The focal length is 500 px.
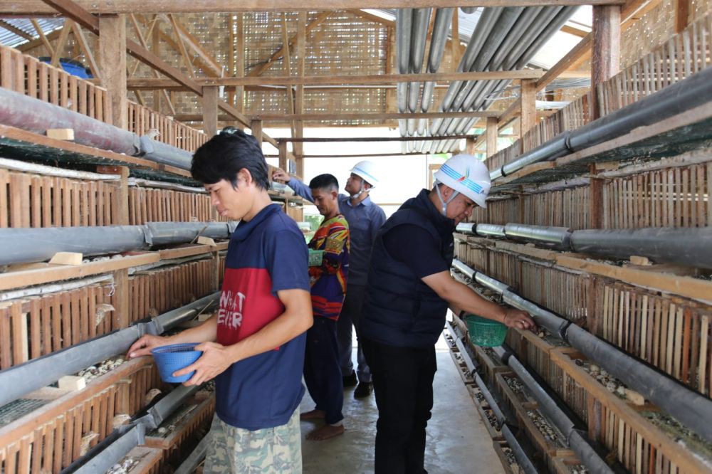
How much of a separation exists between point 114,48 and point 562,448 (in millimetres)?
2975

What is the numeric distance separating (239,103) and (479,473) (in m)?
4.74

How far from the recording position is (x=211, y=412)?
3.54 m

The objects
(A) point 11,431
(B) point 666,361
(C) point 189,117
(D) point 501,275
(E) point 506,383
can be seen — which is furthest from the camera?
(C) point 189,117

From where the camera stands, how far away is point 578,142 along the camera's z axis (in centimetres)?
226

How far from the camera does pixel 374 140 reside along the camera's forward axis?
21.5ft

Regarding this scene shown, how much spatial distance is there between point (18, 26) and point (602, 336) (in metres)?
11.0

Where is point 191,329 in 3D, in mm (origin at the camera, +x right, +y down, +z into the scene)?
(-663, 375, 2037)

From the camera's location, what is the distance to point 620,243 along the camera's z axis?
6.31 ft

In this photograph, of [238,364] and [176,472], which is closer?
[238,364]

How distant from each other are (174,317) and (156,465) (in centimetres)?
75

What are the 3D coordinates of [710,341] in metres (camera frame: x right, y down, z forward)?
(1.10, 0.33, 1.57)

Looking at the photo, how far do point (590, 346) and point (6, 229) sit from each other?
2251 millimetres

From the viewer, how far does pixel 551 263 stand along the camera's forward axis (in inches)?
116

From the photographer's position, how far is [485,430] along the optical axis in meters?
3.86

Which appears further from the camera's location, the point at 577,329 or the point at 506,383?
the point at 506,383

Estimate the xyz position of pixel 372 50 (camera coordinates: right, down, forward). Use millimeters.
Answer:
(332, -3711, 10016)

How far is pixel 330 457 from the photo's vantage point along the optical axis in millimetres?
3404

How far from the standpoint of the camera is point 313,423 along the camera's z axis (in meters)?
3.88

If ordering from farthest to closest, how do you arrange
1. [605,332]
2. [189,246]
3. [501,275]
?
[501,275] > [189,246] > [605,332]

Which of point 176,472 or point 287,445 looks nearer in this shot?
point 287,445

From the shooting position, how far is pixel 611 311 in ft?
7.26

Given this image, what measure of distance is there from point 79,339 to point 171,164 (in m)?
1.08
